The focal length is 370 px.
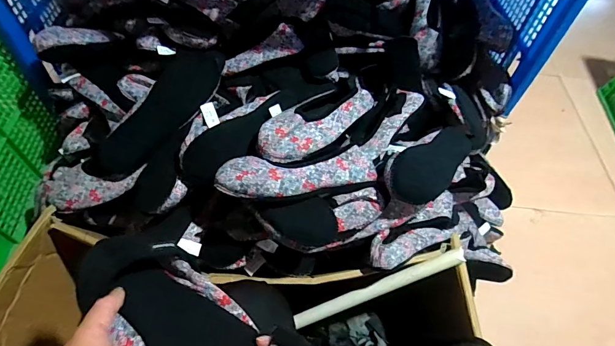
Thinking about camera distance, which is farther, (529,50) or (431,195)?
(529,50)

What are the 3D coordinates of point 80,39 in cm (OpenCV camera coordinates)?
(-40.9, -24.1, 66.5)

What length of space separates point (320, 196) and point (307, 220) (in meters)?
0.050

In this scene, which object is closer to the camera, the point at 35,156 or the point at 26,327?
the point at 26,327

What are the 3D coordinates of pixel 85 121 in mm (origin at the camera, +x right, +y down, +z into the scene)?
(-447, -103, 738)

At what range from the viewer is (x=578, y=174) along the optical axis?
129.9 centimetres

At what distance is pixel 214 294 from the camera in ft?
1.312

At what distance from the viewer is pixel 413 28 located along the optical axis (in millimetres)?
885

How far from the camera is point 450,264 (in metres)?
0.631

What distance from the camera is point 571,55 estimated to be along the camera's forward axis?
1.741 m

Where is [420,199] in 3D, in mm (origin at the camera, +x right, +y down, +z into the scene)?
(181, 43, 602)

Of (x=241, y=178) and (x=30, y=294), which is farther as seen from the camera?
(x=30, y=294)

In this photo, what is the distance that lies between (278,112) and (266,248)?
23.4cm

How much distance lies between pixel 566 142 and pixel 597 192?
221 millimetres

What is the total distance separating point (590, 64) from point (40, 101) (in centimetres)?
204.8

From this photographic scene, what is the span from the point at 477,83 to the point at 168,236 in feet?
2.445

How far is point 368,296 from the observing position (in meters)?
0.651

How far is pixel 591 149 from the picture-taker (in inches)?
52.47

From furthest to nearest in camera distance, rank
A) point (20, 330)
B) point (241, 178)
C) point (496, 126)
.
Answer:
point (496, 126), point (20, 330), point (241, 178)

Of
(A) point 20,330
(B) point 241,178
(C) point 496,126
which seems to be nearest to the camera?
(B) point 241,178

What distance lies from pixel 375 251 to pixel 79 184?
0.533 meters

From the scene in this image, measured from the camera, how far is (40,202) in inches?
27.16

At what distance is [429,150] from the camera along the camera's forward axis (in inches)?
25.29
